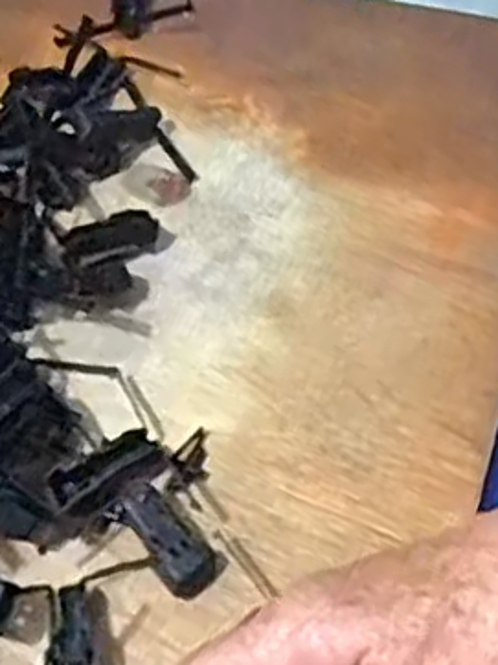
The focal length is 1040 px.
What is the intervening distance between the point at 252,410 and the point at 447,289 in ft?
0.359

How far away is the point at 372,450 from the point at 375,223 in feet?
0.399

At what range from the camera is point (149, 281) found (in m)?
0.520

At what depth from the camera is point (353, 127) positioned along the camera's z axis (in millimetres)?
554

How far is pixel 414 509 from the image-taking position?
0.448m

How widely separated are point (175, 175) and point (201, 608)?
22.4cm

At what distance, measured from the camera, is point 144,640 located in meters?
0.443

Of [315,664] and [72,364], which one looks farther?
[72,364]

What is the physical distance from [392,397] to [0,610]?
7.21 inches

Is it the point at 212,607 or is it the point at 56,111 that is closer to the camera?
the point at 212,607

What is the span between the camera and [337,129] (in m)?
0.554

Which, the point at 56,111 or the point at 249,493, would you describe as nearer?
the point at 249,493

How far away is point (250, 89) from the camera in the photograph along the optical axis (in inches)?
22.58

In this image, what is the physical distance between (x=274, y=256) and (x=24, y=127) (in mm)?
153

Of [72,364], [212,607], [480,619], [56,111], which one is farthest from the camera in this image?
[56,111]

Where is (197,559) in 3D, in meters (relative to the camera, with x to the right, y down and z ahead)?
(-0.020, 0.091, 0.440)

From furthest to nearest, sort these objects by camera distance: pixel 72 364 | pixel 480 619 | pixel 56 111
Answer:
pixel 56 111 > pixel 72 364 > pixel 480 619

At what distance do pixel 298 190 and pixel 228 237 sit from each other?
4.4 centimetres

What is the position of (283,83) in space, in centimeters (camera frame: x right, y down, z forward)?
(1.9, -13.9, 57.1)

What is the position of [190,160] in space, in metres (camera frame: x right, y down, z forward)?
(-0.031, -0.092, 0.557)

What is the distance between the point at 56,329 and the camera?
51.4 centimetres

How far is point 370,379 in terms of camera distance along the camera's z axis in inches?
18.93

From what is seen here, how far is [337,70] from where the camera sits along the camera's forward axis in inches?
22.58
